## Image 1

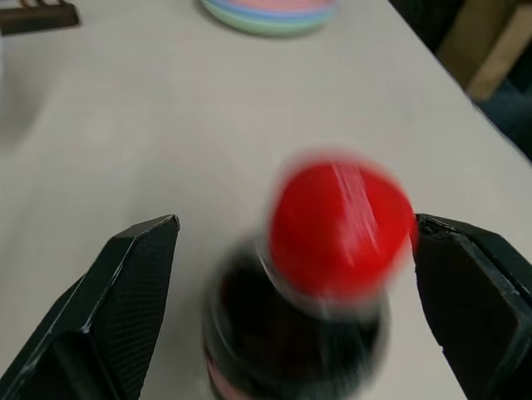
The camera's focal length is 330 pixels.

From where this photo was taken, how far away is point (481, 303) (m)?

0.067 m

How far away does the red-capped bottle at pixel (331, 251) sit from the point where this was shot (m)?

0.069 m

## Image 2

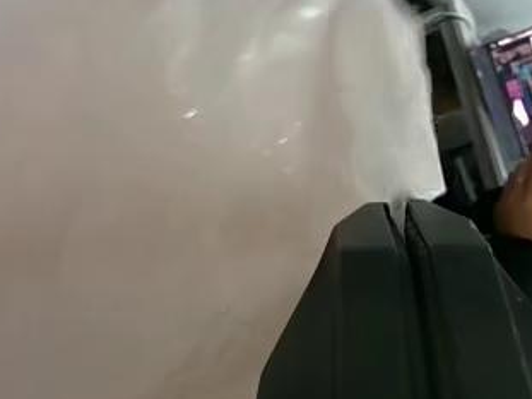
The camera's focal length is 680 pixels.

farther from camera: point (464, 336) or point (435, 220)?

point (435, 220)

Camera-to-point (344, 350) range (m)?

0.065 m

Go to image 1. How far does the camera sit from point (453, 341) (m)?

0.076 m

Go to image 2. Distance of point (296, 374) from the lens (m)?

0.066 m

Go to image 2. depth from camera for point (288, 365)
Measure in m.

0.067 m

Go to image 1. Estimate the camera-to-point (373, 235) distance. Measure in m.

0.076 m

